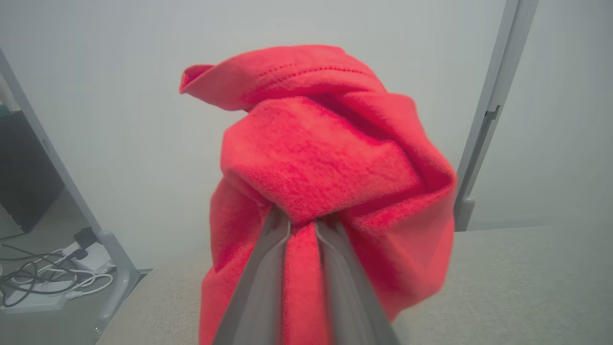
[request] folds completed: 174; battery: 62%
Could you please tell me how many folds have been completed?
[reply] So far, 174 folds have been completed.
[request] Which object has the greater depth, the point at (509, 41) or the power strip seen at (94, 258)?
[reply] the power strip seen at (94, 258)
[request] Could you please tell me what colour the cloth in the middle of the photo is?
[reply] The cloth is a bright pinkish red.
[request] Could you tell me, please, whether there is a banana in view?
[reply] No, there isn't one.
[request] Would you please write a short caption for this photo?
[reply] Cloth held up by a gripper
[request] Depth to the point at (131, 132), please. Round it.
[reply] 20 in
